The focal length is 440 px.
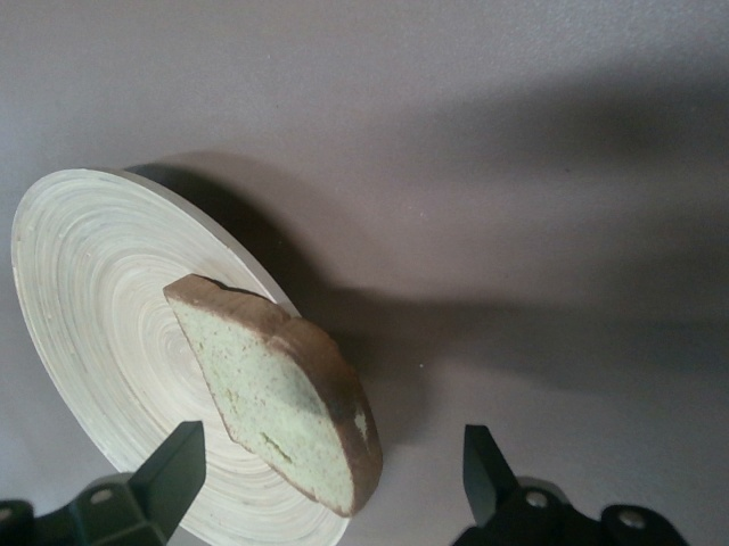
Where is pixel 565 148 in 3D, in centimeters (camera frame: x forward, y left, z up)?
(16.2, -7.3, 4.7)

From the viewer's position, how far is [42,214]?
0.280 metres

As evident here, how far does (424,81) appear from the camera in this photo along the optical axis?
0.177 metres

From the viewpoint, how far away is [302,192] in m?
0.227

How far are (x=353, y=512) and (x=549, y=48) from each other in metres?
0.209

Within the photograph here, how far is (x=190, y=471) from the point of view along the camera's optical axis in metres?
0.138

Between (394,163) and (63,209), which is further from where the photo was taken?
(63,209)

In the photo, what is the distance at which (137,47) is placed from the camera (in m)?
0.242

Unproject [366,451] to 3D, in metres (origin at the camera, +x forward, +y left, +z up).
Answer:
(0.189, 0.001, -0.076)

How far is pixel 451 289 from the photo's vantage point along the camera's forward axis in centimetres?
20.8

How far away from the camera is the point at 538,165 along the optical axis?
16.9 centimetres

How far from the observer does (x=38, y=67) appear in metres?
0.289

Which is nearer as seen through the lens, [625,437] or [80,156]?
[625,437]

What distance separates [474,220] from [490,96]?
5.0cm

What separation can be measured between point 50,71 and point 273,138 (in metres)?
0.183

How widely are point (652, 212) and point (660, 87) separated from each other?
42 mm

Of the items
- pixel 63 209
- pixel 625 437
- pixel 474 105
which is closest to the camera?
pixel 474 105

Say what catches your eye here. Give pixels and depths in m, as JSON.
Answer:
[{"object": "plate", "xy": [92, 284], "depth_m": 0.321}, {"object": "bread", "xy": [279, 393], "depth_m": 0.203}]
